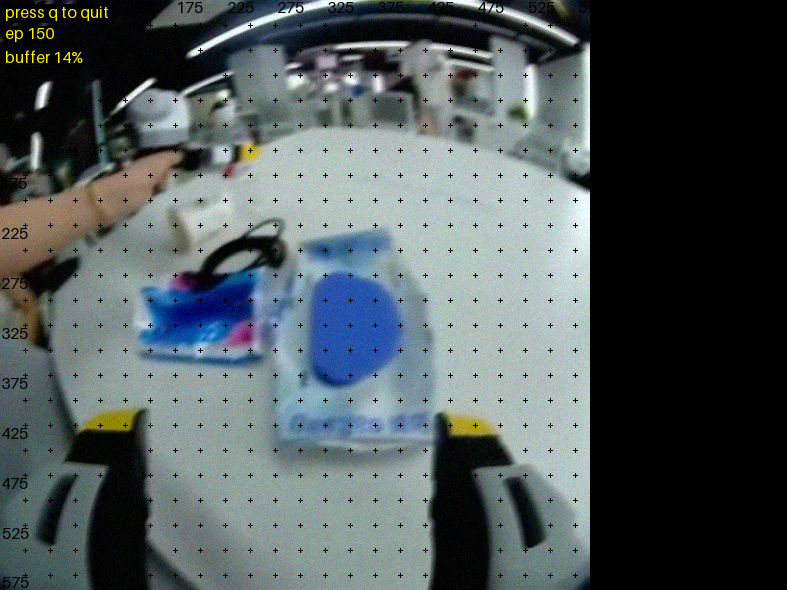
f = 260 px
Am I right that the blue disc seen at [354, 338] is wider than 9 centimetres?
No
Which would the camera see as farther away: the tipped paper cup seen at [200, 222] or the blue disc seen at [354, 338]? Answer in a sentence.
The tipped paper cup is deeper.
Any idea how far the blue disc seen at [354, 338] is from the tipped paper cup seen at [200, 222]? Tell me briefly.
Around 25.3 centimetres.
